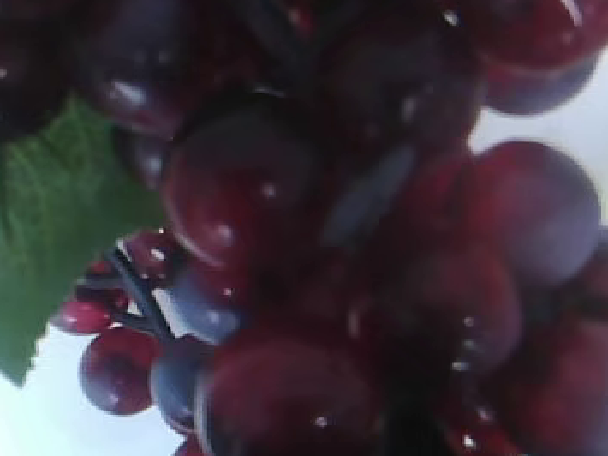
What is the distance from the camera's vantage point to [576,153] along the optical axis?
19.5 cm

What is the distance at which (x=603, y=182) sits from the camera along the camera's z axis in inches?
7.81

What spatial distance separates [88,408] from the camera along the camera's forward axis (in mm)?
223

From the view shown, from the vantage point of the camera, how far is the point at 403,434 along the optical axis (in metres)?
0.104

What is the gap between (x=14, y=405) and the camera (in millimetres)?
221

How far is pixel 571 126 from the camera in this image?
0.191 m

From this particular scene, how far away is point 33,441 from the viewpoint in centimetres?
22.8

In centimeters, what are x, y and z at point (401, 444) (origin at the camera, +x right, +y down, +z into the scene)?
(1.2, 2.6, 10.2)

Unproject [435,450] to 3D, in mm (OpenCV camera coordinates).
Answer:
(16, 27, 103)

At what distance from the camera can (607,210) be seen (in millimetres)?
195

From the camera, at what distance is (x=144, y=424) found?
227 mm
